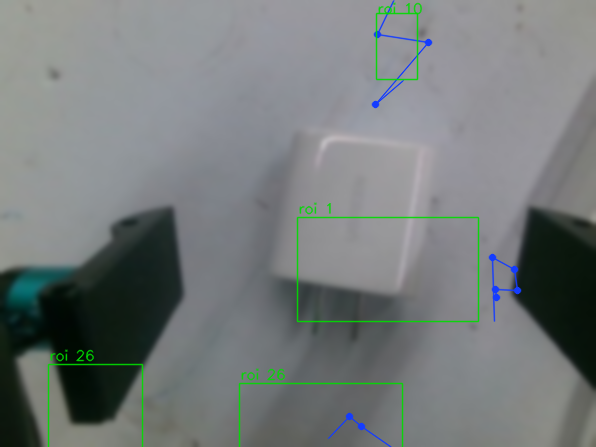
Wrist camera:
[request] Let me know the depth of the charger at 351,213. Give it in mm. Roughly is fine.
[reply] 119 mm.
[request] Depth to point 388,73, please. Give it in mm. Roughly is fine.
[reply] 156 mm.
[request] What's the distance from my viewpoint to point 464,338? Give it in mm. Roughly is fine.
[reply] 139 mm.
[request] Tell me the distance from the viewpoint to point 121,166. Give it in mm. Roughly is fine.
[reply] 155 mm.
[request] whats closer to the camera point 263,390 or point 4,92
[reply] Point 263,390.
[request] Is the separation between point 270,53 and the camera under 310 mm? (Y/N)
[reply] Y.
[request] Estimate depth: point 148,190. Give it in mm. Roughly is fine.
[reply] 153 mm.
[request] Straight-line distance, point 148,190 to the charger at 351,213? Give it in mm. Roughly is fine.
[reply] 80 mm.
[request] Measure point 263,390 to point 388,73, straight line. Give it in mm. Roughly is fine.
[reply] 126 mm.
